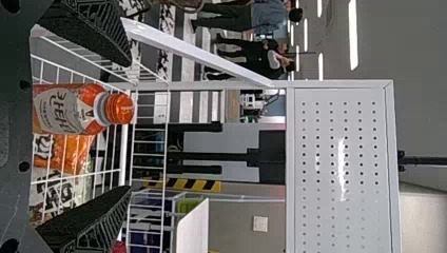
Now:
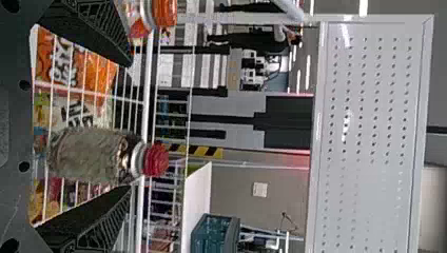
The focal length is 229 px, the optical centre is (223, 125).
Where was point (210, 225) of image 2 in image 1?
out of view
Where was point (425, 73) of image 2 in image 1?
[390, 134]
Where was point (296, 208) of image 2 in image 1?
hidden
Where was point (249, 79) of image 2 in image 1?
[248, 104]
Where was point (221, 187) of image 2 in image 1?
[221, 222]
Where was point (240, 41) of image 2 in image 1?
hidden
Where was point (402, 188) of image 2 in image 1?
out of view
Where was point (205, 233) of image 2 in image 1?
out of view
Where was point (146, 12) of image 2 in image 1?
[100, 112]
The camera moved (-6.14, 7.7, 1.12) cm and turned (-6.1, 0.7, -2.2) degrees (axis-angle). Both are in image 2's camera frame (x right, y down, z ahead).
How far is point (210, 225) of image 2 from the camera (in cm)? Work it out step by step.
Match in image 1: out of view, so can't triangulate
Estimated depth: about 138.6 cm
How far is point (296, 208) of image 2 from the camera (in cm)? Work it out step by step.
Match in image 1: hidden, so can't triangulate
Estimated depth: about 198.6 cm
